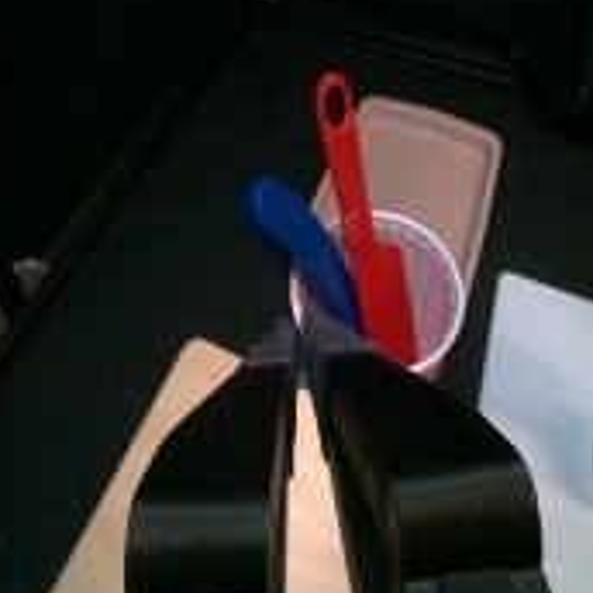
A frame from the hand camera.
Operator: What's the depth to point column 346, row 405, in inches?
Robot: 3.9 in.
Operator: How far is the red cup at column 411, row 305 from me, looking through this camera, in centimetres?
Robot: 35.1 cm.
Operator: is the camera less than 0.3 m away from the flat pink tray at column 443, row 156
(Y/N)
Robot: N.
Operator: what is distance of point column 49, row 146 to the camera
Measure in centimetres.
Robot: 43.8 cm.
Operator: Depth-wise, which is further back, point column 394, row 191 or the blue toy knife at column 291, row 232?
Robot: Point column 394, row 191.
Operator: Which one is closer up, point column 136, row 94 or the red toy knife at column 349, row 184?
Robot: The red toy knife at column 349, row 184.
